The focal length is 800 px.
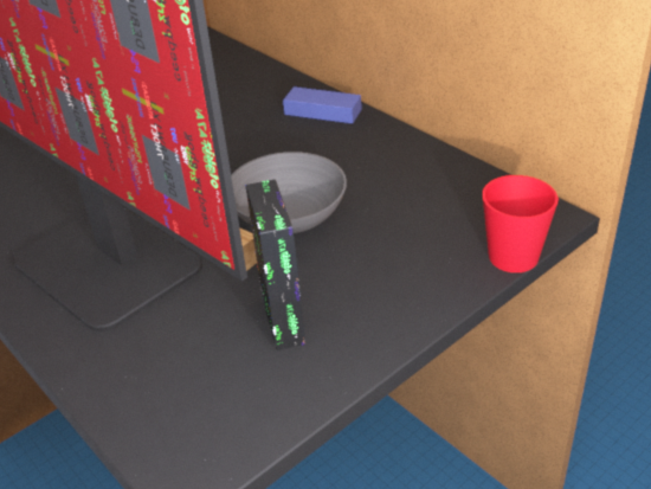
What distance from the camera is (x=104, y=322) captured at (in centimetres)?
98.0

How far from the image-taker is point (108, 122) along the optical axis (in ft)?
2.796

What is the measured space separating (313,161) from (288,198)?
6.4 cm

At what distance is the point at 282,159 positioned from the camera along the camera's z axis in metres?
1.172

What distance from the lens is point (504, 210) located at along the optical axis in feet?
3.406

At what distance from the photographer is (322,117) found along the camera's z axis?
134.2 cm

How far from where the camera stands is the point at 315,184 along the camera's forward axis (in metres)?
1.164

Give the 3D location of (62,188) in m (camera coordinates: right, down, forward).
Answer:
(-0.397, -0.084, 1.229)

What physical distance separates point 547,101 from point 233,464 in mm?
638

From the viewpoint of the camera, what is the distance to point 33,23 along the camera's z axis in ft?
2.821

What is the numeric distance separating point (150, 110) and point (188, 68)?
10.2 centimetres

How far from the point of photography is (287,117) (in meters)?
1.356

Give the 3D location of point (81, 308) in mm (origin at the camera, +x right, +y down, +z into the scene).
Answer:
(-300, 78, 1002)

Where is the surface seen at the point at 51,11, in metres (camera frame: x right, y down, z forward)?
(-0.275, -0.235, 0.817)

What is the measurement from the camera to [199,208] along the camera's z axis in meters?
0.803
